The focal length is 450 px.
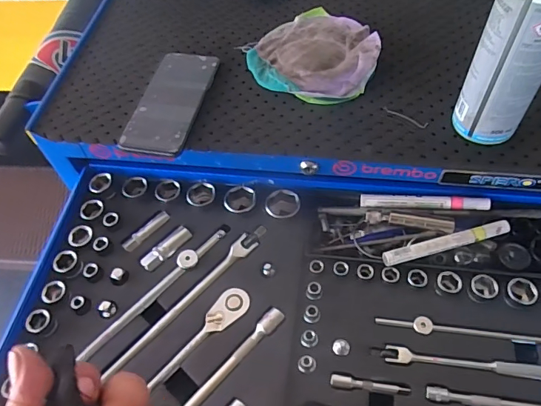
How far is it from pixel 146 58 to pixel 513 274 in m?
0.512

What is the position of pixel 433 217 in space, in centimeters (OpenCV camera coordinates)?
(18.0, 1.6, 49.4)

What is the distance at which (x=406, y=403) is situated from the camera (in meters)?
0.413

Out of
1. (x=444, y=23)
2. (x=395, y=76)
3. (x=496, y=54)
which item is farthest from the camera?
(x=444, y=23)

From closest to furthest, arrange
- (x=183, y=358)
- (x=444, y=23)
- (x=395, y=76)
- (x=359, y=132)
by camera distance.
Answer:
(x=183, y=358) < (x=359, y=132) < (x=395, y=76) < (x=444, y=23)

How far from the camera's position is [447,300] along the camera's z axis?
0.460 meters

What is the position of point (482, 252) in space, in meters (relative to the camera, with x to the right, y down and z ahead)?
(0.230, 0.053, 0.487)

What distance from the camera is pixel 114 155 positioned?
0.541 m

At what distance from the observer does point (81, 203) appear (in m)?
0.542

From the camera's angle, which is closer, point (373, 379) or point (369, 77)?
point (373, 379)

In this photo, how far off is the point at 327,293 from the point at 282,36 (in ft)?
1.085

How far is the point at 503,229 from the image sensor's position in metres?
0.484

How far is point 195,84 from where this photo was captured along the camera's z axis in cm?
53.9

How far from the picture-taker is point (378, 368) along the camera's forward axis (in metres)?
0.432

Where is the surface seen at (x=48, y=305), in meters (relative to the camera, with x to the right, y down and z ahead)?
(-0.239, 0.110, 0.475)

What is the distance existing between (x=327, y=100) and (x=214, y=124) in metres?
0.134

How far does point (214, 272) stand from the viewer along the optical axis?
0.495m

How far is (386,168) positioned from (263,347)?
22.9 centimetres

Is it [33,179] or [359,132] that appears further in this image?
[33,179]

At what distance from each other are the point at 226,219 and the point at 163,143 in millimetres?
117

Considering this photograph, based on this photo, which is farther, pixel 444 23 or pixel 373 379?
pixel 444 23

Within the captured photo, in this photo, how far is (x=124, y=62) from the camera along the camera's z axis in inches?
23.17

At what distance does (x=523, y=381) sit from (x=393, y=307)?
0.425 ft
